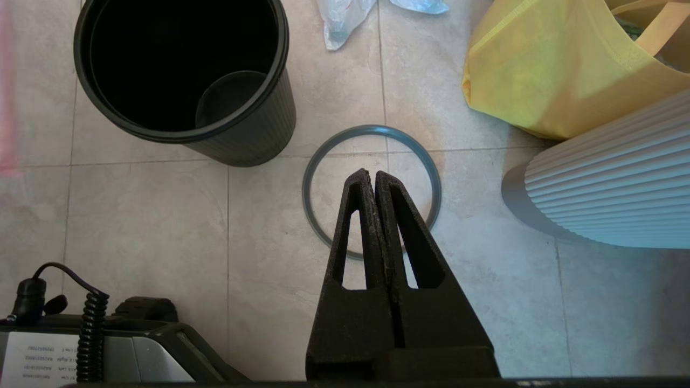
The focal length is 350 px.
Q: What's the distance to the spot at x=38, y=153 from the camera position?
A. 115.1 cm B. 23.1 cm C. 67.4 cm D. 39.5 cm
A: C.
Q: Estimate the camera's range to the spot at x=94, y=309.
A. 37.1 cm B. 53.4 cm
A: A.
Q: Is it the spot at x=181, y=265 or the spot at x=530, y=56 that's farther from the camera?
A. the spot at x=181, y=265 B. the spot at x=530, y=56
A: A.
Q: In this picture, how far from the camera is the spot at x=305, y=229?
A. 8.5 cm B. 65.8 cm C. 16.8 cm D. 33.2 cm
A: B.
